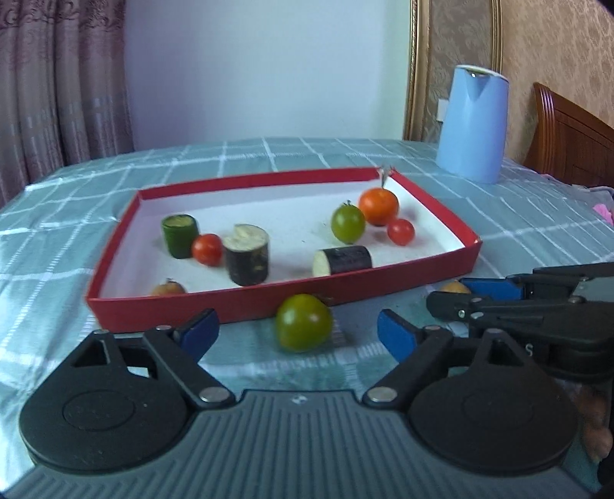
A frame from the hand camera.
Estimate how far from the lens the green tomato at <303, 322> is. It's roughly 6.1in from the lens.
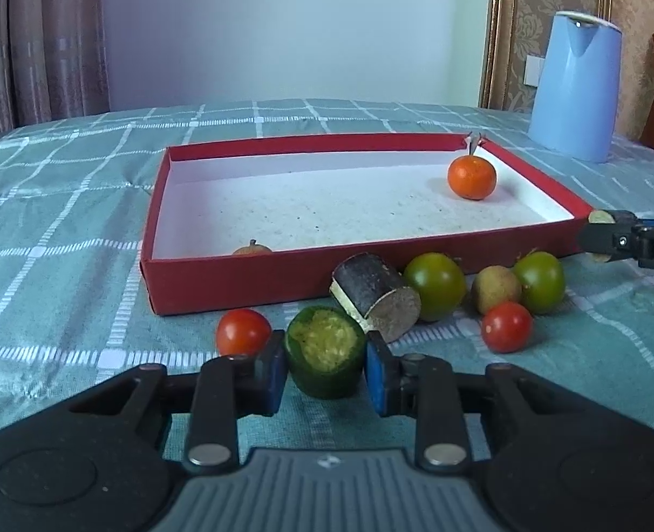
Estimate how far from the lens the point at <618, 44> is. It's roughly 16.9in from the lens.
